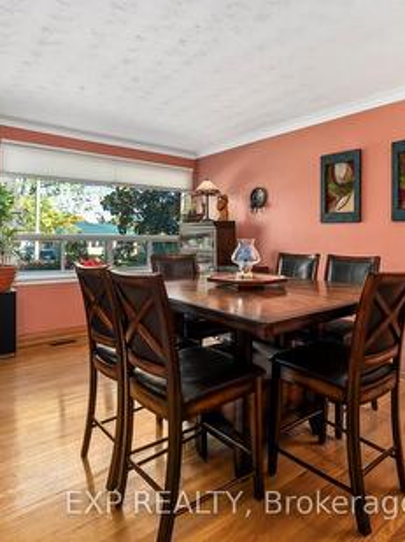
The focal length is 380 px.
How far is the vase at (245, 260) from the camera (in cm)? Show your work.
Endpoints: (245, 239), (245, 277)
Actual size ≈ 23.6 cm
Size in pixels = 277 - 239 = 38 px
Depth = focal length · actual size / size in pixels = 380 · 23.6 / 38 = 236.0 cm
